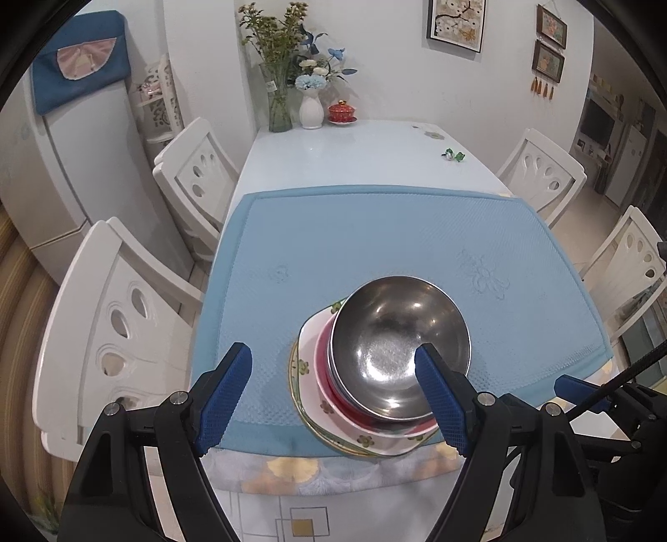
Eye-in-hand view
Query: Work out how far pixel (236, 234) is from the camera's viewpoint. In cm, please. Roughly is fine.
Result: Close to 44 centimetres.
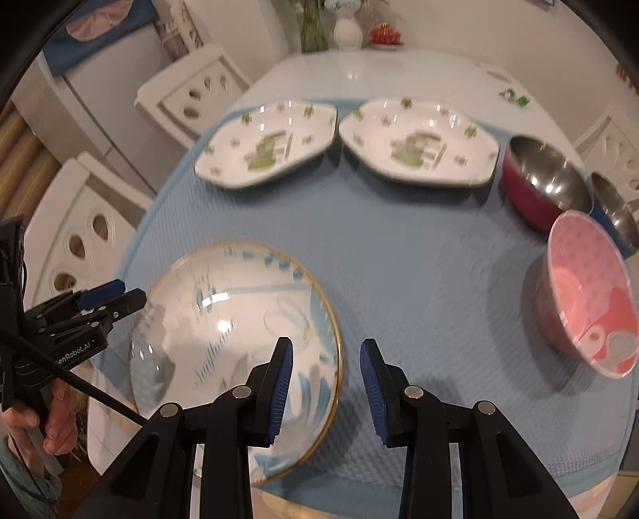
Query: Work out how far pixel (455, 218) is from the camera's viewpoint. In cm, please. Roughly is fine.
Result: Close to 21 centimetres.
